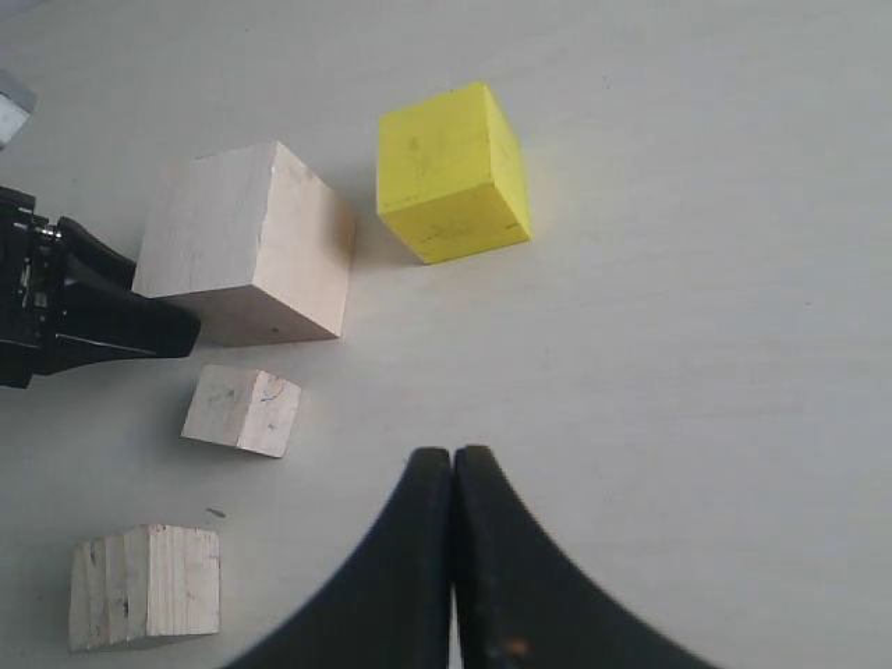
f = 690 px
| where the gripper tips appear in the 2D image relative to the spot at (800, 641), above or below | Above. |
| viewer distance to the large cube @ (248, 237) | 331 mm. |
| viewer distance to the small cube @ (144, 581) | 321 mm. |
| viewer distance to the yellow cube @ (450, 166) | 324 mm. |
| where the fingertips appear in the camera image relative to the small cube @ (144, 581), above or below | Above. |
